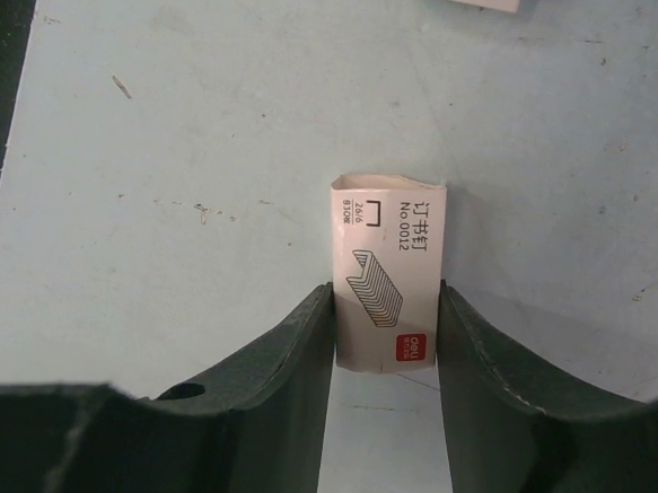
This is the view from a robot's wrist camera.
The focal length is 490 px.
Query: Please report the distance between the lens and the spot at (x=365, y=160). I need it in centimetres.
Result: 14.1 cm
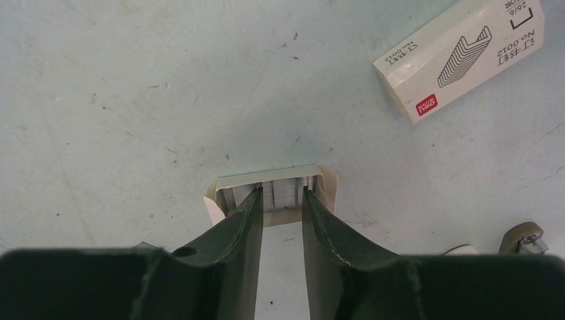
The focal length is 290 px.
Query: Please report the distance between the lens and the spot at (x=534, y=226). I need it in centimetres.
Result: 23.9 cm
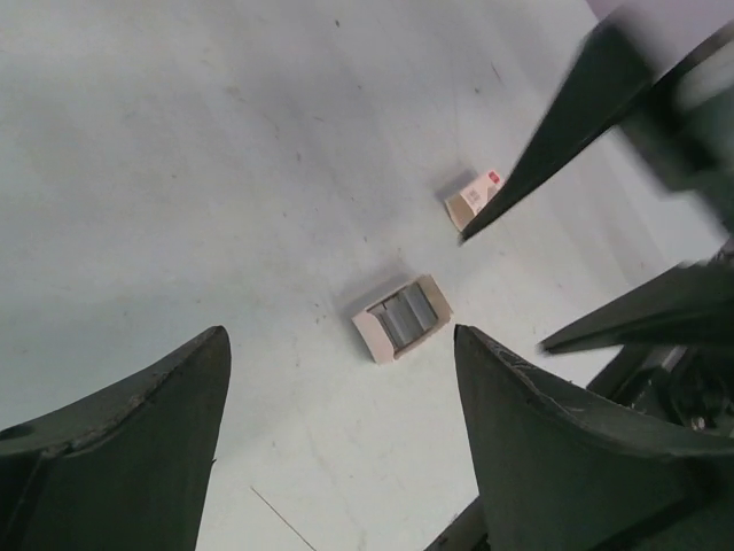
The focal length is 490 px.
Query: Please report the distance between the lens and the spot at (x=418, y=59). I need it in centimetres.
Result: 39.3 cm
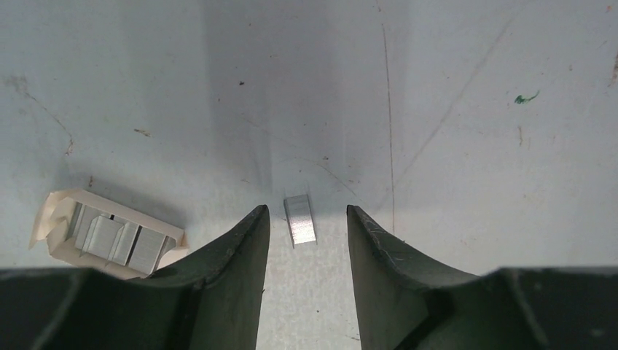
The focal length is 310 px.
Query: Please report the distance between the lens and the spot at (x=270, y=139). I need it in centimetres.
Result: 15.3 cm
